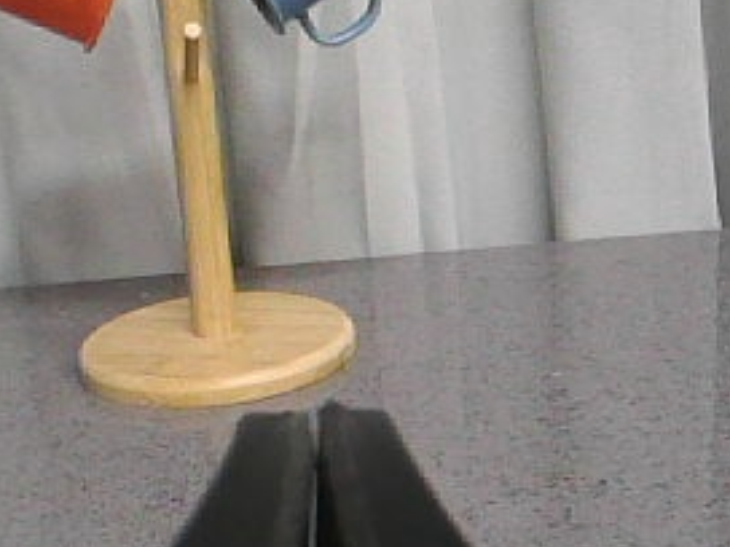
Can you see whether the surface at (x=140, y=239) or the surface at (x=583, y=384) is farther from the camera? Answer: Checking the surface at (x=140, y=239) against the surface at (x=583, y=384), the farther from the camera turns out to be the surface at (x=140, y=239).
Need depth of the surface at (x=6, y=470) from the camera. Answer: The camera is separated from the surface at (x=6, y=470) by 20.8in.
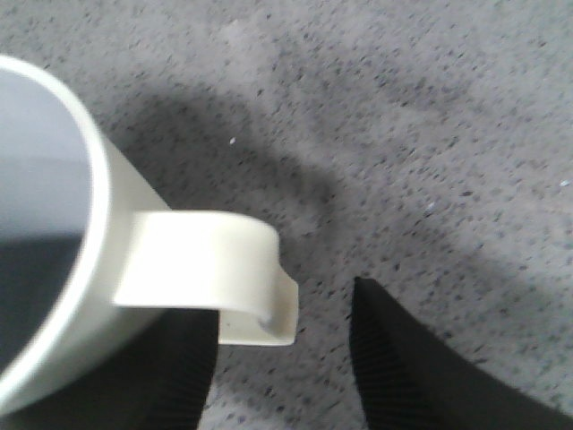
Can you see whether the surface at (x=303, y=321) or the surface at (x=474, y=98) is farther from the camera? Answer: Checking the surface at (x=303, y=321) against the surface at (x=474, y=98), the farther from the camera turns out to be the surface at (x=474, y=98).
Need depth of the surface at (x=513, y=352) from the camera. Answer: The camera is separated from the surface at (x=513, y=352) by 5.8in.
